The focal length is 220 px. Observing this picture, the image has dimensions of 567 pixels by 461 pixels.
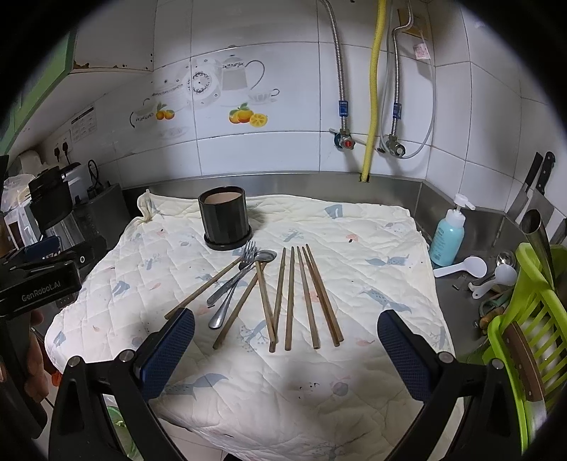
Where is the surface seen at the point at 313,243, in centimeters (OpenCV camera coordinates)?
(6.1, 0.0, 47.2)

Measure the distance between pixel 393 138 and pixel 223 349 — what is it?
0.566 meters

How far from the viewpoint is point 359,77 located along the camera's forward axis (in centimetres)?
39.5

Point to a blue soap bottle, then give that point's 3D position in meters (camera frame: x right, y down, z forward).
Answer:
(447,238), at (0.342, -0.011, 0.364)

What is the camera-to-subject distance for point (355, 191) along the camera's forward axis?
0.554 meters

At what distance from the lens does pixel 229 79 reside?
1.362 ft

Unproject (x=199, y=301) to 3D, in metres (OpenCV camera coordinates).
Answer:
(-0.146, 0.099, 0.340)

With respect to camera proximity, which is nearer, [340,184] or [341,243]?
[341,243]

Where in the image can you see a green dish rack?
(532, 319)

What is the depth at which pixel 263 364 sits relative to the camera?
24.8 centimetres

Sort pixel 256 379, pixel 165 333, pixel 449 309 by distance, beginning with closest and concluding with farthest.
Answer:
pixel 165 333, pixel 256 379, pixel 449 309

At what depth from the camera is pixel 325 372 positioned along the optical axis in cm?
23.4

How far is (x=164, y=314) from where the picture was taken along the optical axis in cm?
31.1

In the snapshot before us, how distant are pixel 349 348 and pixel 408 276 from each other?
0.640 ft

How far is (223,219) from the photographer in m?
0.424

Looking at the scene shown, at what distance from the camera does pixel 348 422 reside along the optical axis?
0.571 feet

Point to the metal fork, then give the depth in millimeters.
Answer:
(234,282), 378 millimeters

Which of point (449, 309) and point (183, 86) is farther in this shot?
point (183, 86)

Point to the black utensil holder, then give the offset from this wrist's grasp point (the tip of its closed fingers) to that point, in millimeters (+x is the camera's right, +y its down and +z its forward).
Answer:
(226, 220), offset (-121, -84, 298)

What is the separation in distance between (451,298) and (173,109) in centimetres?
80.0

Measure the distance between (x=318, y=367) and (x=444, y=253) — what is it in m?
0.362
